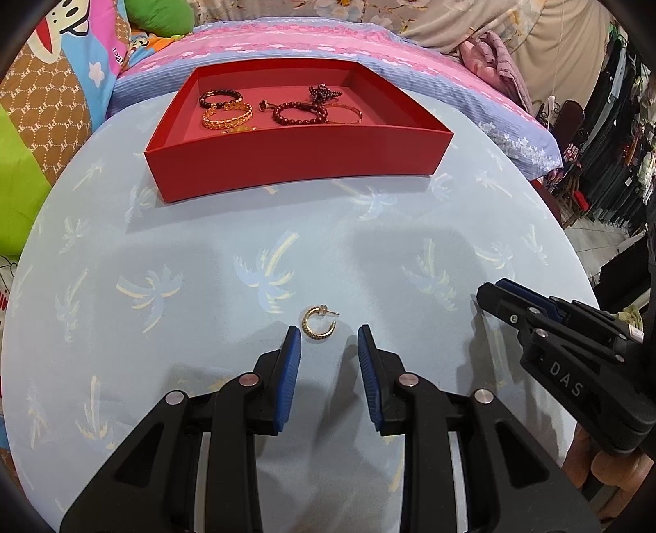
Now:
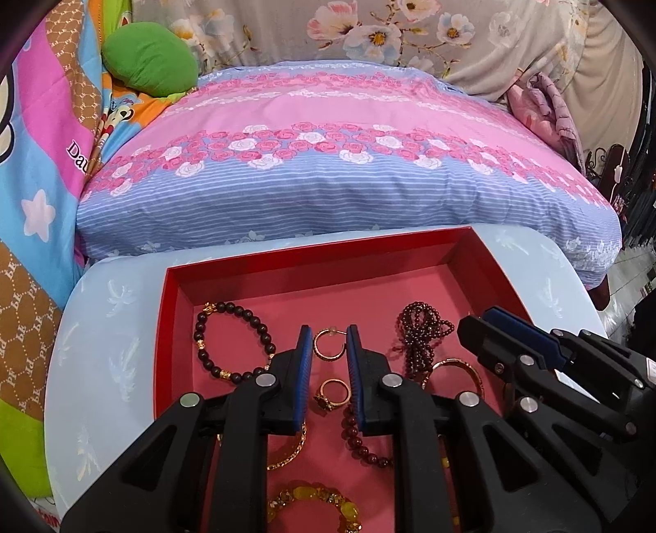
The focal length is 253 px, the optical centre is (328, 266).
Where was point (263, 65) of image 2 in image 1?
[246, 19]
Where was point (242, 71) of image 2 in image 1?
[229, 23]
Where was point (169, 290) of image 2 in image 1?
[196, 73]
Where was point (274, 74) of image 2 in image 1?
[255, 24]
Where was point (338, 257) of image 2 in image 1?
[280, 66]
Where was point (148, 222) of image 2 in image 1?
[169, 82]
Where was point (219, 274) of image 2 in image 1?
[221, 71]
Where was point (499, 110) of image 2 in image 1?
[450, 60]
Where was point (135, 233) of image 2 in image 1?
[156, 92]
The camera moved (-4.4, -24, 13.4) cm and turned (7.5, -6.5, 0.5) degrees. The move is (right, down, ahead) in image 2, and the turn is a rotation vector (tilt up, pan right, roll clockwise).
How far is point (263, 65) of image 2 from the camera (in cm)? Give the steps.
Same point in image 1: (246, 19)
Lens distortion: too large to triangulate
Depth: about 69.8 cm
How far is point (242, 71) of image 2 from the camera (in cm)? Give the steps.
Same point in image 1: (229, 23)
Lens distortion: too large to triangulate
Depth: about 64.1 cm
